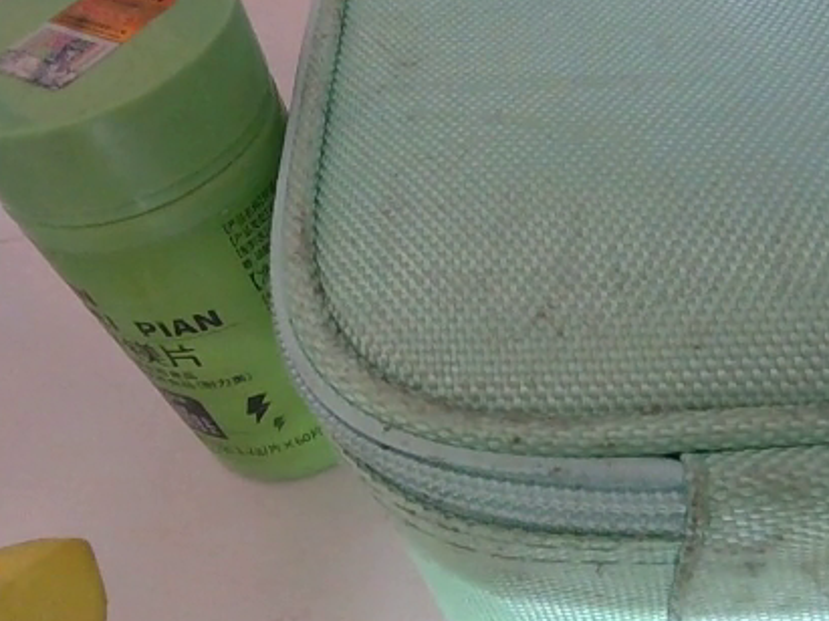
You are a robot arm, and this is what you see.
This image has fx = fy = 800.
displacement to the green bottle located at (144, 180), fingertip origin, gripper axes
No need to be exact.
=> 0.05 m to the left, 0.04 m up, 0.04 m forward
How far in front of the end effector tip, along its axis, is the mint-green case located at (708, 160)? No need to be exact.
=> 0.03 m
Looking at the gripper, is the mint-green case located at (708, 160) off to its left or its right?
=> Right
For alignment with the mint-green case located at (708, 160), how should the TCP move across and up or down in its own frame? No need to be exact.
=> 0.03 m to the right, 0.04 m up
